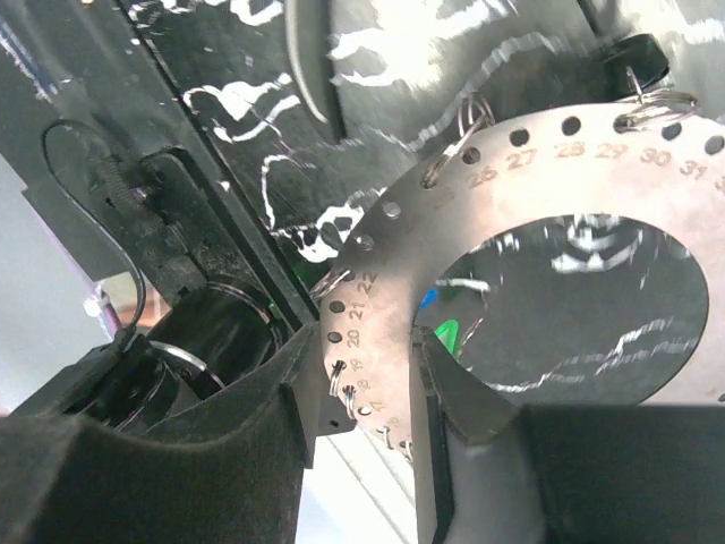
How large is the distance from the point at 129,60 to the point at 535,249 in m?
0.206

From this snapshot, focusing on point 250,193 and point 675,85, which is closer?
point 675,85

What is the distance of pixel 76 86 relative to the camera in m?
0.246

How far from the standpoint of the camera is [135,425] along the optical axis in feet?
0.572

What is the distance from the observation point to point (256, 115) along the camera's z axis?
22.6 centimetres

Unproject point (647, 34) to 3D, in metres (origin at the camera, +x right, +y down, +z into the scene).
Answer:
(0.100, -0.083, 0.166)

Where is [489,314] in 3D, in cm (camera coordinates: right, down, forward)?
(6.6, 2.2, 24.9)

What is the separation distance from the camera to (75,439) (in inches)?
1.34

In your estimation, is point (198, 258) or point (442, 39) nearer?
point (442, 39)

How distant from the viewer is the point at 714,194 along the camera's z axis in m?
0.111

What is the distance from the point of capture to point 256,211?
0.837 ft

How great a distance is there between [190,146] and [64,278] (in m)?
0.146

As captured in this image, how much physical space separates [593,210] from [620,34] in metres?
0.094

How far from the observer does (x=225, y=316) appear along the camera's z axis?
256 mm

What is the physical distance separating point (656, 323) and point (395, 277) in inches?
6.44

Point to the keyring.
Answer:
(659,108)

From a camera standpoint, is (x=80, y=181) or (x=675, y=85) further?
(x=80, y=181)

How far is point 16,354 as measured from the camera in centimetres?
38.9
